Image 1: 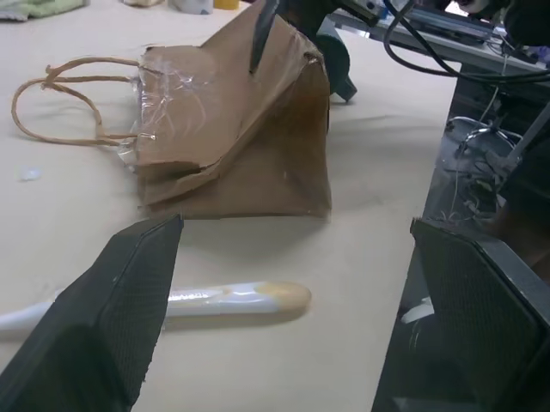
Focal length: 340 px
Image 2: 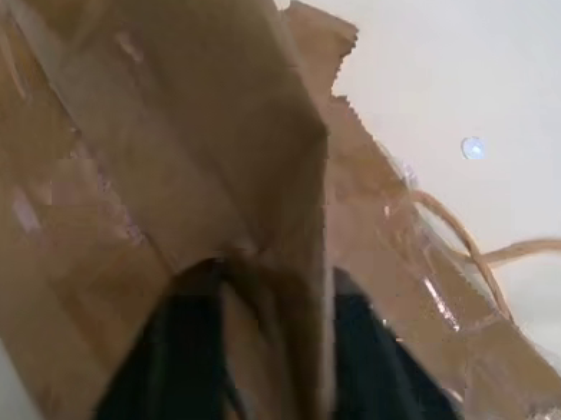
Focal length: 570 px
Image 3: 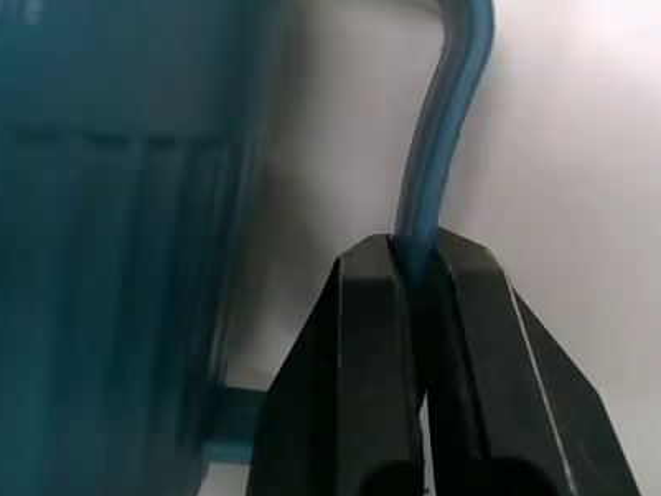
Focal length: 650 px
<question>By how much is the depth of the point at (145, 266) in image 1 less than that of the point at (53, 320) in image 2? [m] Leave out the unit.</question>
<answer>0.039</answer>
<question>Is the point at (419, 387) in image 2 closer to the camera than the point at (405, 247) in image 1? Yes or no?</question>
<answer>yes</answer>
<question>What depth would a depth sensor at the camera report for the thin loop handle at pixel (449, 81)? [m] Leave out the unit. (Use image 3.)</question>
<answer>0.083</answer>
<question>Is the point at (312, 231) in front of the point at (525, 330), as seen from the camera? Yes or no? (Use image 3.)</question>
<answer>no</answer>
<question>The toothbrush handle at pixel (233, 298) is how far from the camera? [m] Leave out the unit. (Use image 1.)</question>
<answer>0.158</answer>
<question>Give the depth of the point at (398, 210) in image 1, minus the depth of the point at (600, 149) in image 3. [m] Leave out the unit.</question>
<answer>0.158</answer>
